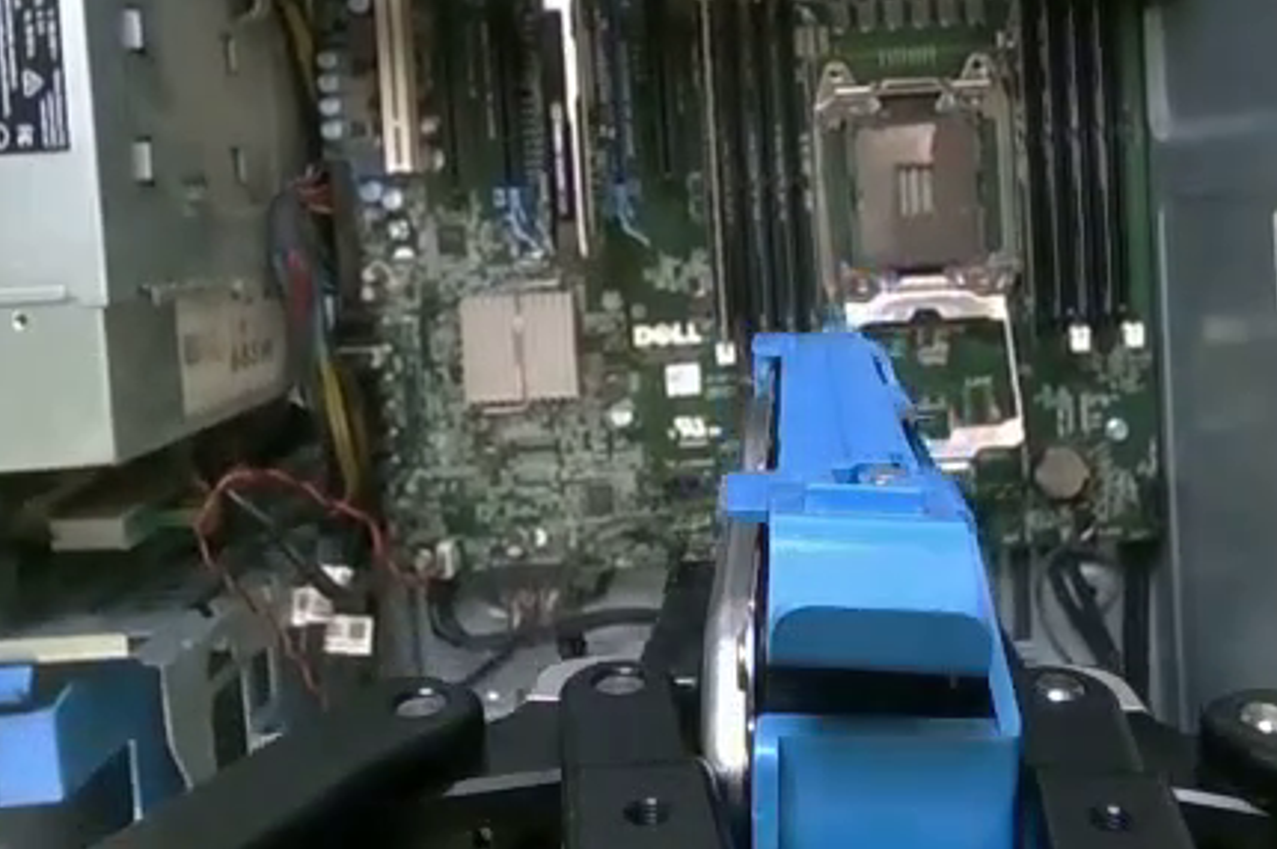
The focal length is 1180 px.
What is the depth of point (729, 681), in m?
0.113
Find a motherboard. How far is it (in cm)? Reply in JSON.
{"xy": [723, 81], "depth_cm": 45.8}
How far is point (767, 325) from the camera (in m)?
0.452
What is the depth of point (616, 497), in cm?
46.9
